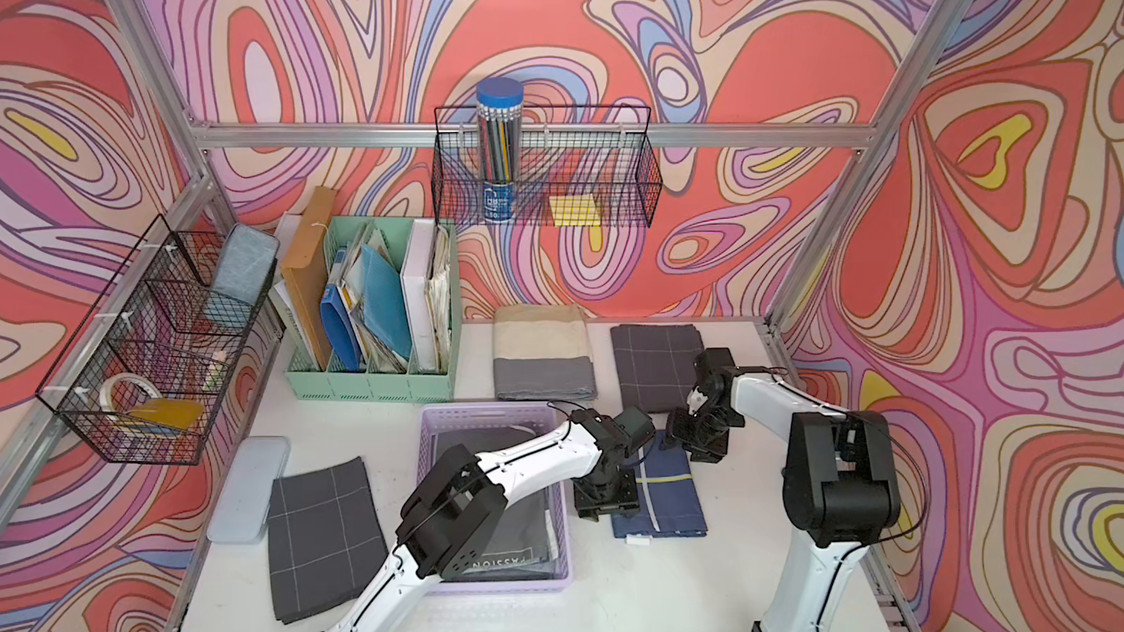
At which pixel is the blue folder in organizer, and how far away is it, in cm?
(335, 316), 97.0 cm
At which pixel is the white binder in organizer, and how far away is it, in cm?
(417, 268), 94.9 cm
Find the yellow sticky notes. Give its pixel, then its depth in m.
(584, 208), 0.929 m
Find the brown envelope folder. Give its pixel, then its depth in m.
(308, 263), 0.845 m
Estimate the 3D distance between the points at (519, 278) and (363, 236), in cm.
35.4
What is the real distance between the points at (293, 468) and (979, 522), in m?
1.102
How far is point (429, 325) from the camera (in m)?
0.983
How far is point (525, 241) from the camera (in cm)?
110.9
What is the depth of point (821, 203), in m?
1.041
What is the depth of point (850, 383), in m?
1.006
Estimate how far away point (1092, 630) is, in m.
0.594
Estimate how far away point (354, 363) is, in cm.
107.4
